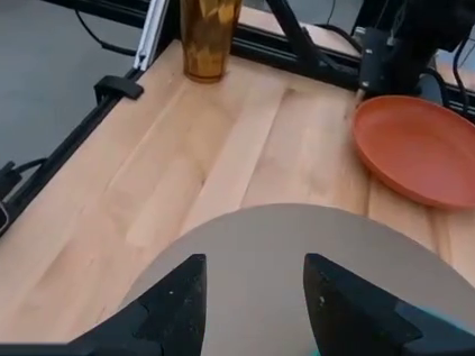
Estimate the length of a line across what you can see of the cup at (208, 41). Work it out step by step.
True size ≈ 6.5 cm
Edges: (182, 41), (230, 41)
Size in pixels = 230 - 182 = 48 px
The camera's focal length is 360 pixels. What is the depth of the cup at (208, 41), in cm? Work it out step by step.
Depth = focal length * true size / size in pixels = 360 * 6.5 / 48 = 48.8 cm
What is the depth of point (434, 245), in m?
0.39
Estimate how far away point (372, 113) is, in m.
0.49
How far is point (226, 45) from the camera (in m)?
0.49
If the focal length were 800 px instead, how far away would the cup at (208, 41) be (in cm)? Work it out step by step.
Depth = focal length * true size / size in pixels = 800 * 6.5 / 48 = 108.3 cm
